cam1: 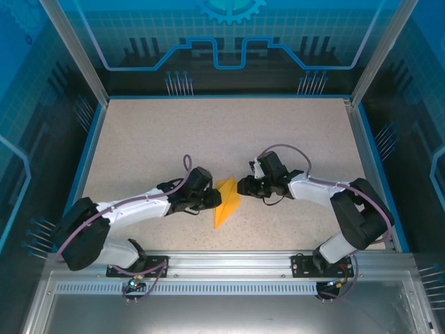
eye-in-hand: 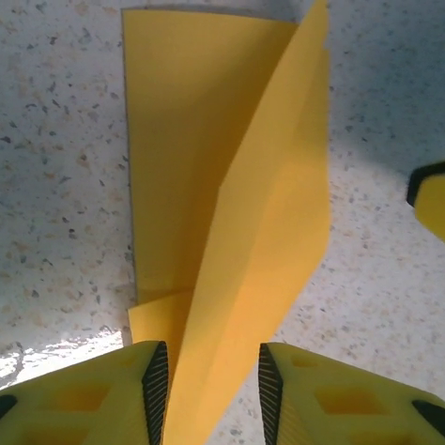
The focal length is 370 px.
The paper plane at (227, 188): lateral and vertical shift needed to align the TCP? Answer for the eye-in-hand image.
right by 5 mm, up by 22 mm
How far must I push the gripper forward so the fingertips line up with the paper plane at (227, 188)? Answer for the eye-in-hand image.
64 mm
